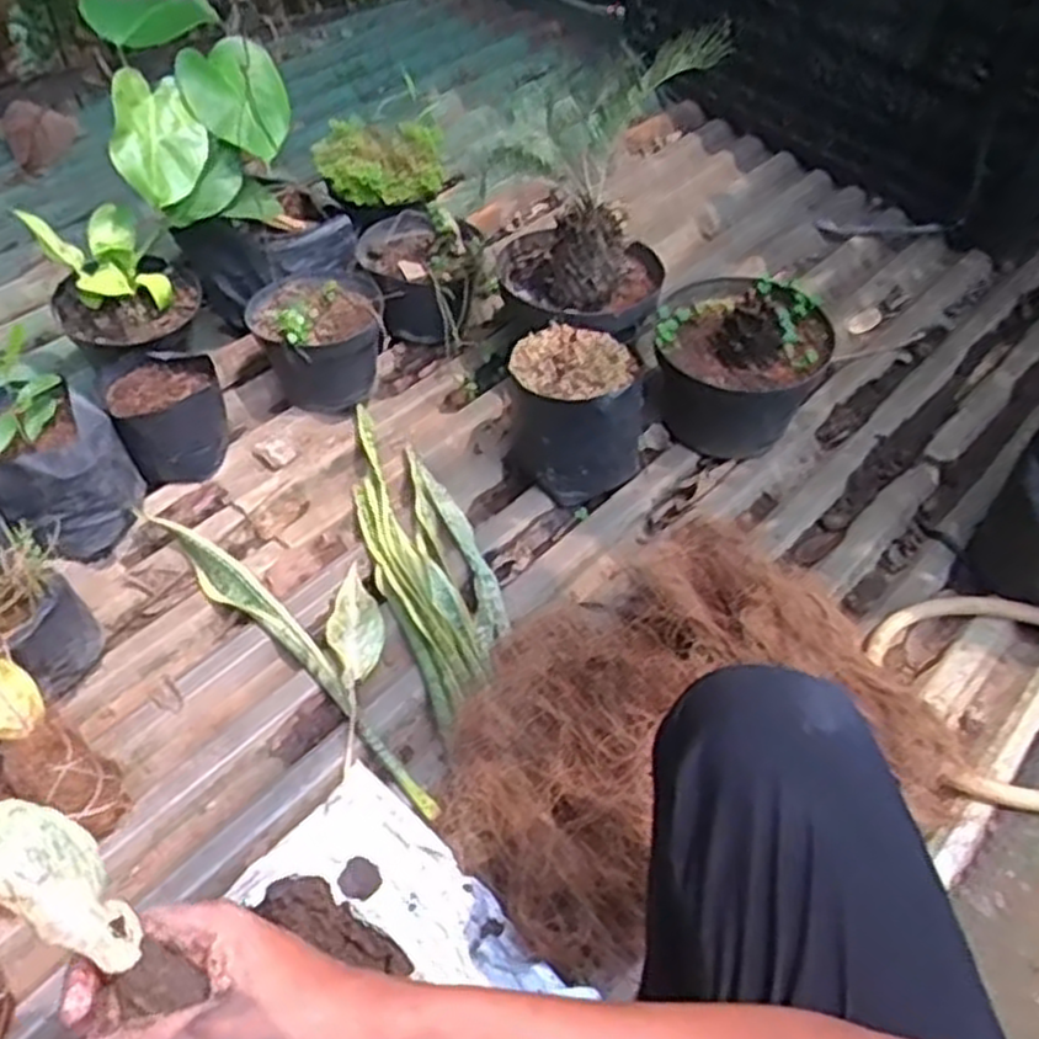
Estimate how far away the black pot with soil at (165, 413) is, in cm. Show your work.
Edges: (160, 354), (160, 487)
Real span ≈ 16.6 cm
Span in the image = 487 - 354 = 133 px
Focal length ≈ 950 px
Distance = focal length * real span / span in the image = 950 * 16.6 / 133 = 118.6 cm
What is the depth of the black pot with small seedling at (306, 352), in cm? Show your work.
Edges: (325, 274), (325, 415)
Real span ≈ 19.0 cm
Span in the image = 415 - 274 = 141 px
Distance = focal length * real span / span in the image = 950 * 19.0 / 141 = 128.0 cm
